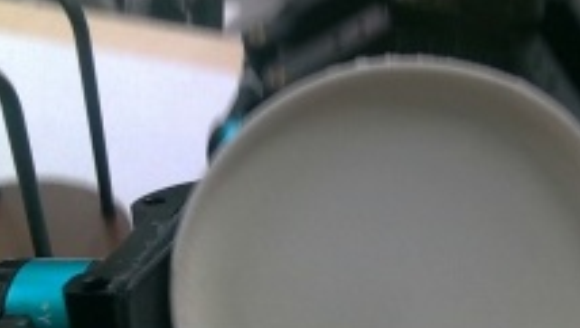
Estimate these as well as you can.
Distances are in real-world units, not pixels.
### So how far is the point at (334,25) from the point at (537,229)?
About 13.0 cm, straight-line.

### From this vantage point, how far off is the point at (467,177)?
Around 7.7 cm.

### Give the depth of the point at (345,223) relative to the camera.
Estimated at 7.8 cm.

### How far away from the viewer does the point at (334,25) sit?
Estimated at 19.3 cm.

